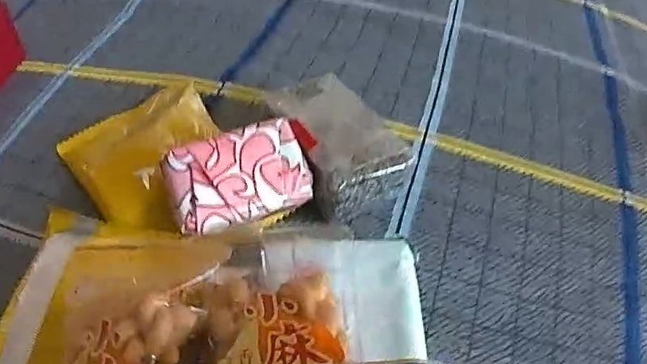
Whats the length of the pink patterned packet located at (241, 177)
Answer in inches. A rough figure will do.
2
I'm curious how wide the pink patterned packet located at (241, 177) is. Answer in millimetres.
33
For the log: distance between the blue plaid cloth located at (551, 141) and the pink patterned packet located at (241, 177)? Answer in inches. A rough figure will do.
6
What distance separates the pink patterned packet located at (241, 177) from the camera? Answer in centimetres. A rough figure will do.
16
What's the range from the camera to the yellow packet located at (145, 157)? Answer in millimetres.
185
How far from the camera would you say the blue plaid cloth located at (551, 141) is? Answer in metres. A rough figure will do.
0.22
